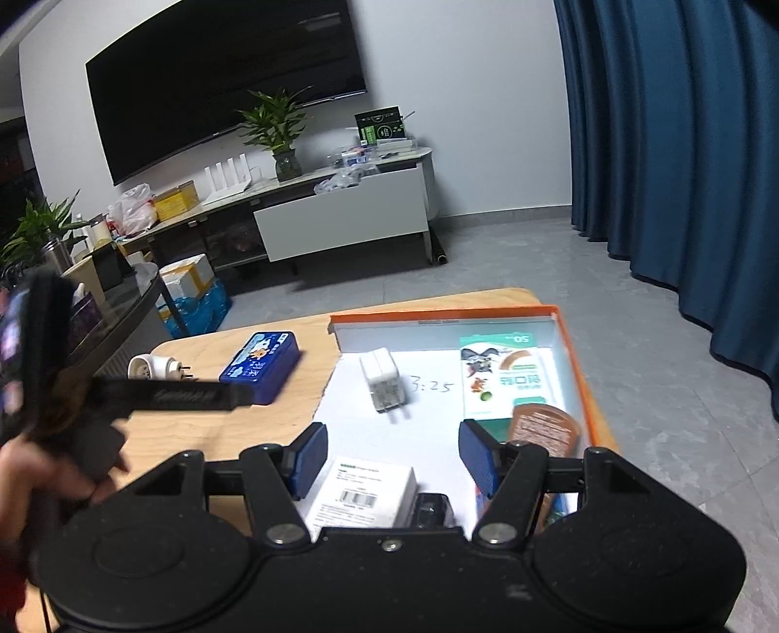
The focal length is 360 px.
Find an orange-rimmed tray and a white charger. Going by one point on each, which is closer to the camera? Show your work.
Orange-rimmed tray: at (570, 365), depth ≈ 25.5 cm
White charger: at (382, 380), depth ≈ 29.0 cm
Compare the depths: 25.5 < 29.0
Closer to the camera: orange-rimmed tray
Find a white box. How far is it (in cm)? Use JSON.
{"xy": [365, 494], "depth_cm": 21.7}
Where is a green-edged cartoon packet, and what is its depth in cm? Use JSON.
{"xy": [502, 380], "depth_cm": 27.0}
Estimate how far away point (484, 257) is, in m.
1.398
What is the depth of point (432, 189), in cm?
129.8
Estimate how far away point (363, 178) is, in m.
1.115
